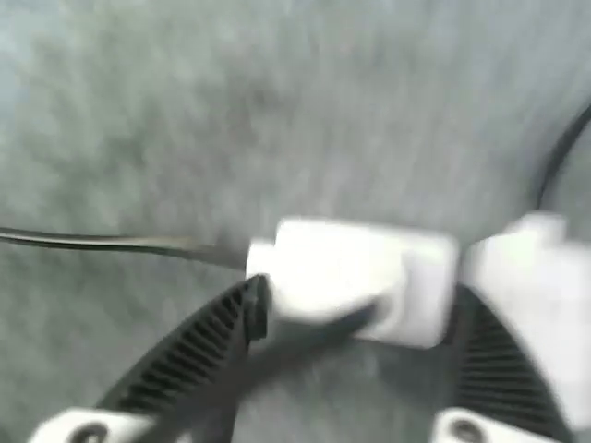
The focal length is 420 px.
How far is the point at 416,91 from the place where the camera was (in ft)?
0.43

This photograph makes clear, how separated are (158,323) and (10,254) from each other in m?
0.05

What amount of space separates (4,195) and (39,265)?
0.081 feet

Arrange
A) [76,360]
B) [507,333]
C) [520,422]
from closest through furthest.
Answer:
[520,422] → [507,333] → [76,360]

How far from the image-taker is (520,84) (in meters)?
0.13

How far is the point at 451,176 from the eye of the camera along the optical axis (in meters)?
0.13

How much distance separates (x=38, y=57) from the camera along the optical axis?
0.13m

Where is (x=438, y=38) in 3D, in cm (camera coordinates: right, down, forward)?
(4.2, -5.9, 13.4)

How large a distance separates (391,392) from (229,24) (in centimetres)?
12.5

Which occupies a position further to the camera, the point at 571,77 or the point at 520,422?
the point at 571,77

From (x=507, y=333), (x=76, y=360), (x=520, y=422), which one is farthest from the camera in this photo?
(x=76, y=360)

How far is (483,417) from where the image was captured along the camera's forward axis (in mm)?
79

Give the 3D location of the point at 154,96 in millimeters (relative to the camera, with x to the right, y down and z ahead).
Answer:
(-47, -40, 132)

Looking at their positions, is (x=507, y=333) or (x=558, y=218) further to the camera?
(x=558, y=218)

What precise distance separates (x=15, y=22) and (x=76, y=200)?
0.207ft

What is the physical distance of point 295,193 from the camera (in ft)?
0.42

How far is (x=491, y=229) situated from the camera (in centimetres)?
12.8

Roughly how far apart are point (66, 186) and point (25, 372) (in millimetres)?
57

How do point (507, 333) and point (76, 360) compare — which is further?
point (76, 360)

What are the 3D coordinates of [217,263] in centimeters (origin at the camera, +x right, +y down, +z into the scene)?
(-2.7, 1.3, 12.7)

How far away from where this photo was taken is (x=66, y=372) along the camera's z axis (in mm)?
125

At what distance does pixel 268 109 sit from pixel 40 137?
0.235 feet

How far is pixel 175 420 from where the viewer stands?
0.07 meters
